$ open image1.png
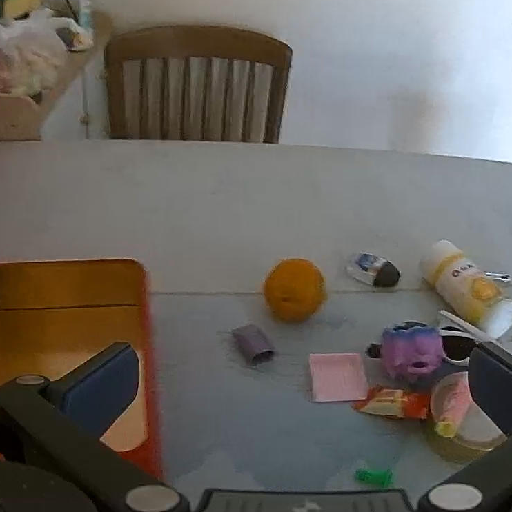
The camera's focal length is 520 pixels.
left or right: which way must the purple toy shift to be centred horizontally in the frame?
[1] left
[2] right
[1]

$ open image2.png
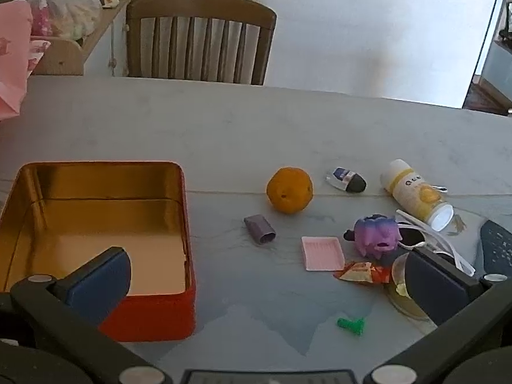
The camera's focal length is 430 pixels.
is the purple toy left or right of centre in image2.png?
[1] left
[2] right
[2]

